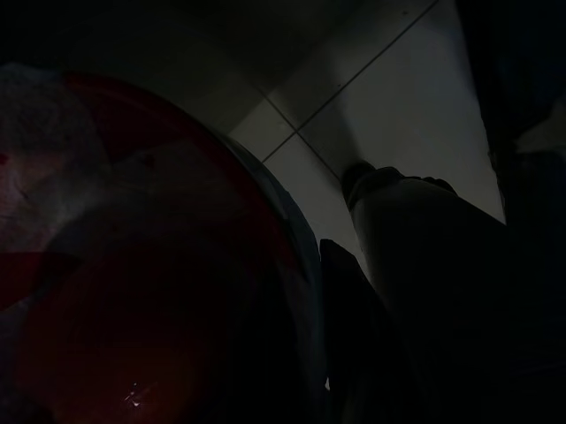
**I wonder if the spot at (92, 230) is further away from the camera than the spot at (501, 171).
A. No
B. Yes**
A. No

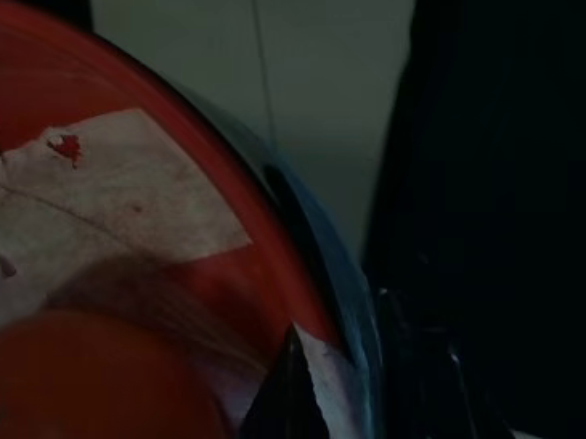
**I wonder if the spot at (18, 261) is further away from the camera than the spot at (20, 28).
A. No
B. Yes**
B. Yes

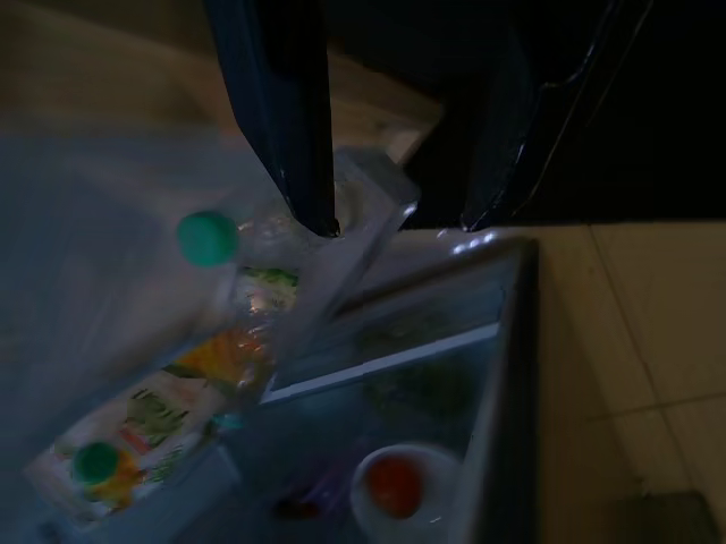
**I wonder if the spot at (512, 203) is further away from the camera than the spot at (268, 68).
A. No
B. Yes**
B. Yes

